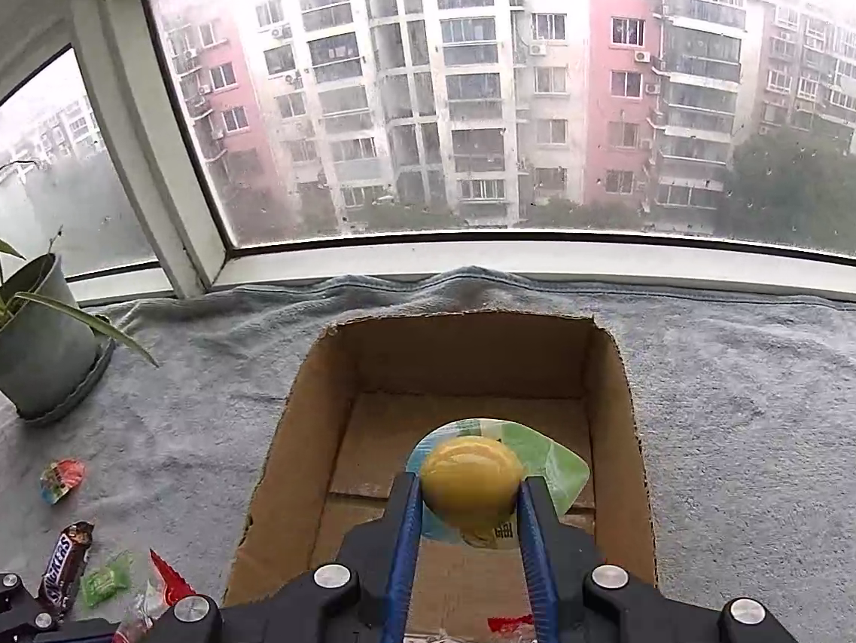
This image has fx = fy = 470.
width of the yellow ball snack at (471, 478) in scene = 0.026 m
range to the yellow ball snack at (471, 478) = 0.113 m
true distance the yellow ball snack at (471, 478) to the cardboard box at (546, 359) = 0.173 m
sensor-to-cardboard box at (546, 359) distance = 0.276 m
